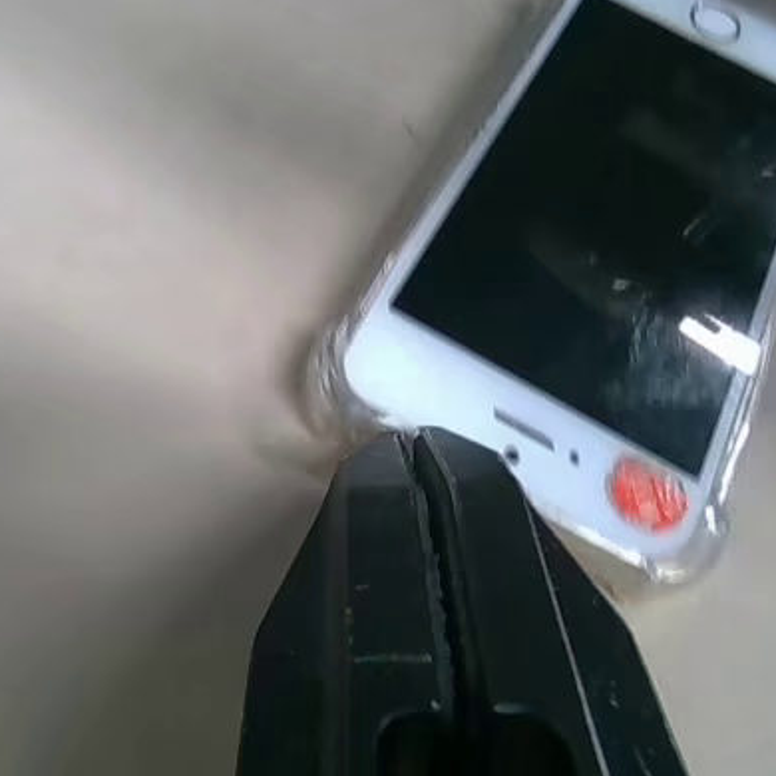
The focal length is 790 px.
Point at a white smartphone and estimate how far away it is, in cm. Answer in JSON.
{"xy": [570, 311], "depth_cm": 12.0}
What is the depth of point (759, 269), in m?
0.13
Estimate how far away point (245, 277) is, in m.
0.12
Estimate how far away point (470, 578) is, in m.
0.07
